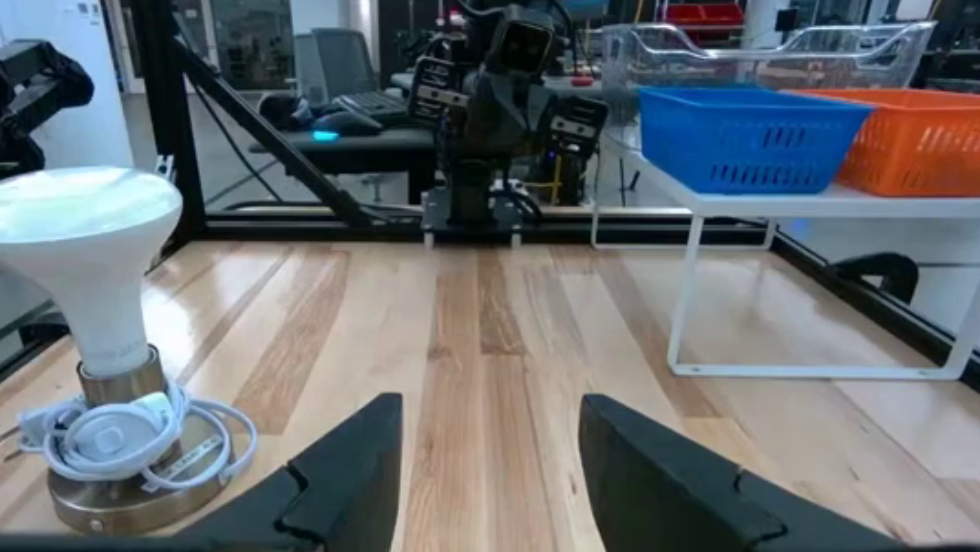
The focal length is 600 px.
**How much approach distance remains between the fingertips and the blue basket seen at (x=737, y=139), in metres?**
Something like 0.305 m.

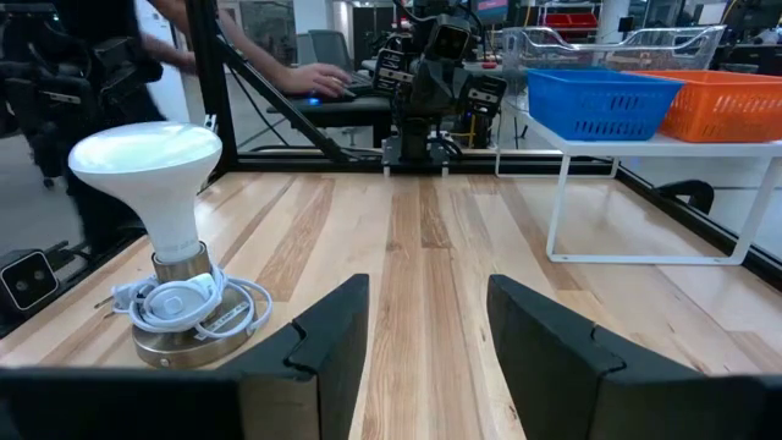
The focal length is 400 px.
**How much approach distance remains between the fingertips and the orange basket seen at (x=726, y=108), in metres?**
Something like 0.291 m.

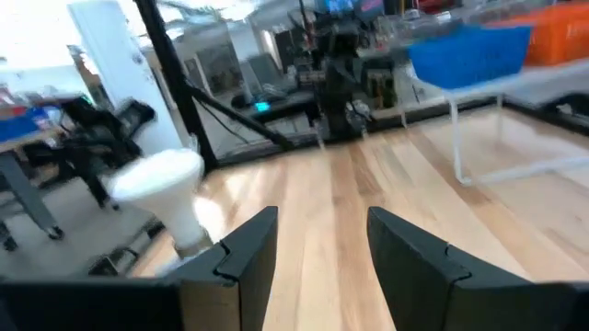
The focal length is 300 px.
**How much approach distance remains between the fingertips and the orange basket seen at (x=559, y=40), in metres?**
Something like 0.285 m.

